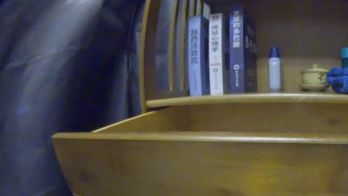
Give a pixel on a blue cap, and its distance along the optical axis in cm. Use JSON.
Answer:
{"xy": [274, 54], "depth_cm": 54.9}

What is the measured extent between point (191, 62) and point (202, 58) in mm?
28

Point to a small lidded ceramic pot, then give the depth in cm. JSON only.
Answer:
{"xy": [314, 77], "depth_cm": 46.9}

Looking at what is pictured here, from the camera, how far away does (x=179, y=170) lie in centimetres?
14.5

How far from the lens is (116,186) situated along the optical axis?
0.624 feet

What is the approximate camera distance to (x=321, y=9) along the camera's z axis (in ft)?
1.76

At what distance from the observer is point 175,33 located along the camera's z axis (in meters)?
0.53

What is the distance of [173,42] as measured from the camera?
530 mm

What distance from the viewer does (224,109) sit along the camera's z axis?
0.41m

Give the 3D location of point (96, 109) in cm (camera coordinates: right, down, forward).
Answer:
(-27.2, 2.5, 72.9)

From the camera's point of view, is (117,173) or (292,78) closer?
(117,173)

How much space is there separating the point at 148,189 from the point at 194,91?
414 mm

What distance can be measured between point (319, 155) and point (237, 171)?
0.05 m

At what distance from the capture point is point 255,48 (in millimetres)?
629

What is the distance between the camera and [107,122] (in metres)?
0.78

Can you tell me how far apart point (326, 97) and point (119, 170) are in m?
0.29

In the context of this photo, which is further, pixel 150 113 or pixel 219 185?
pixel 150 113

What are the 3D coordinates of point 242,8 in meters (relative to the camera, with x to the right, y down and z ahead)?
(0.142, -0.276, 0.519)

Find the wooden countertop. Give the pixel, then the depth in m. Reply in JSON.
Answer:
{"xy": [270, 98], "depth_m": 0.308}

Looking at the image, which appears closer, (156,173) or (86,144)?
(156,173)
